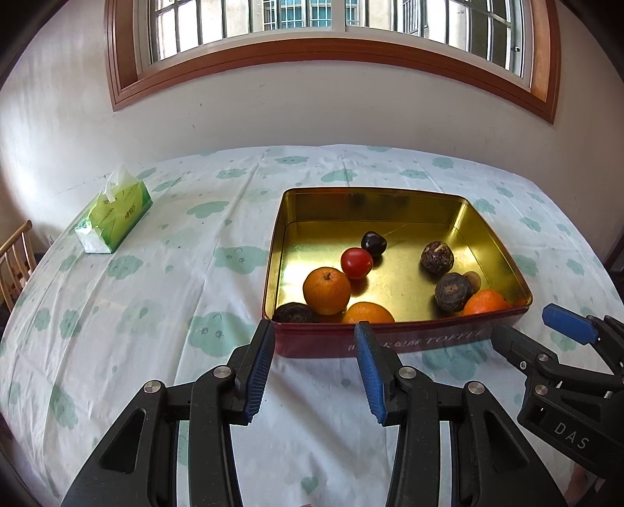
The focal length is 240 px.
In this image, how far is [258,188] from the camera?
373mm

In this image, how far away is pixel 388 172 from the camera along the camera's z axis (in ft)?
1.367

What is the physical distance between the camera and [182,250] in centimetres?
27.2

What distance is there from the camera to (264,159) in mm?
464

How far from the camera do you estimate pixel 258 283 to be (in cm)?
23.5

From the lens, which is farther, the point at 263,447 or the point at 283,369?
the point at 283,369

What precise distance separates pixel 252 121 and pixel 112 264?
531 millimetres

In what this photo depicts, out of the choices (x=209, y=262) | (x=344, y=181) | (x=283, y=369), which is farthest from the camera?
(x=344, y=181)

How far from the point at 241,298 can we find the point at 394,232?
19.7 centimetres

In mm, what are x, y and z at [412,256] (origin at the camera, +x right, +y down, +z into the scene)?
(113, -9, 259)

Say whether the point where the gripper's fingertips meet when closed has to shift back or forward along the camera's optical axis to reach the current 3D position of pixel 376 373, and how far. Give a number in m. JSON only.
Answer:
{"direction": "back", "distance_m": 0.053}

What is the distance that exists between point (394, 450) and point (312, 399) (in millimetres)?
74

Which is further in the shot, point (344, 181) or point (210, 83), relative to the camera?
point (210, 83)

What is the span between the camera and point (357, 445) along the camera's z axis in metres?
0.129

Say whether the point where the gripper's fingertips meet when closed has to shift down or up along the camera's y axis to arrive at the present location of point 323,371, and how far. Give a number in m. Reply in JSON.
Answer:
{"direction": "down", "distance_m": 0.048}

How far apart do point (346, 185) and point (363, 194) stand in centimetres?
11.3

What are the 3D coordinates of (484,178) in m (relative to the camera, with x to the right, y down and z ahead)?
(0.403, -0.201, 0.435)

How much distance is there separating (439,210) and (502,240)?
0.402 feet

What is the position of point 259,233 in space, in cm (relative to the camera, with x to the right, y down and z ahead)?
(-6.8, -3.9, 29.2)

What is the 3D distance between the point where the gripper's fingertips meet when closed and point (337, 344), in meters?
0.041

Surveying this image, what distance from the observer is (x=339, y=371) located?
6.77 inches

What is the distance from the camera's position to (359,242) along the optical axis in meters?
0.276

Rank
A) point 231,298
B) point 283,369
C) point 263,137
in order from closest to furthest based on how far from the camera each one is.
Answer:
1. point 283,369
2. point 231,298
3. point 263,137

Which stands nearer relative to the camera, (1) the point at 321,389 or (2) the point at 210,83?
(1) the point at 321,389

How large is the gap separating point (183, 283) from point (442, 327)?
25.1cm

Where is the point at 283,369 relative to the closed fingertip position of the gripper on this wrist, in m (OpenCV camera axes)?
(-0.023, 0.048, 0.043)

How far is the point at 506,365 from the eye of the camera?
6.15 inches
